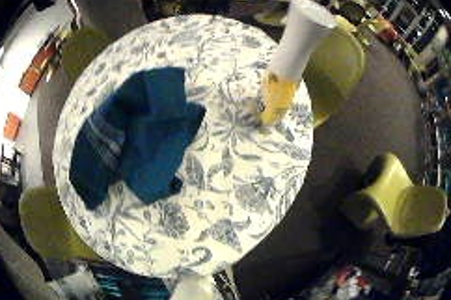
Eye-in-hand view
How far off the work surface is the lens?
Approximately 29.6 cm.

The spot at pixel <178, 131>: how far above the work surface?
Approximately 8.6 cm.

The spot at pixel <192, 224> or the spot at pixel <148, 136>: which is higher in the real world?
The spot at pixel <148, 136>.

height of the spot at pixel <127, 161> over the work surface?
Approximately 5.2 cm.

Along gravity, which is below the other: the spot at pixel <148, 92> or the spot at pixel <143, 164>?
The spot at pixel <143, 164>.

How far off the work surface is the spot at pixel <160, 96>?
Approximately 10.4 cm.

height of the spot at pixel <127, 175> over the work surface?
Approximately 5.1 cm.

